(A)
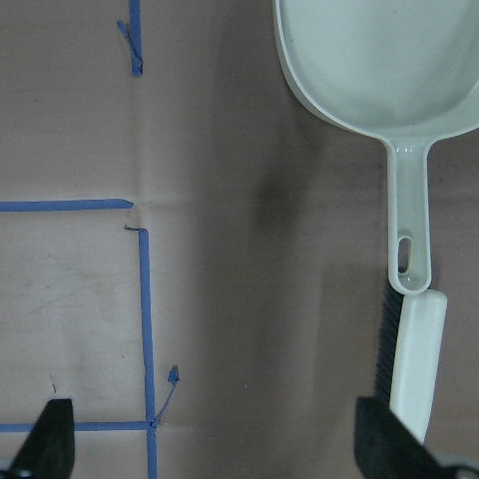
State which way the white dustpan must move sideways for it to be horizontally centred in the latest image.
left
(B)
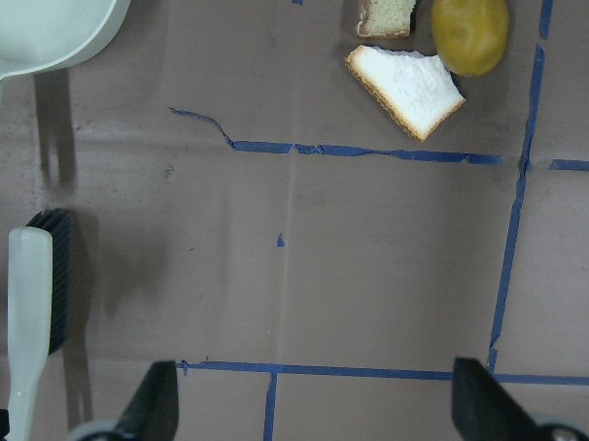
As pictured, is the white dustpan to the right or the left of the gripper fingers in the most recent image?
left
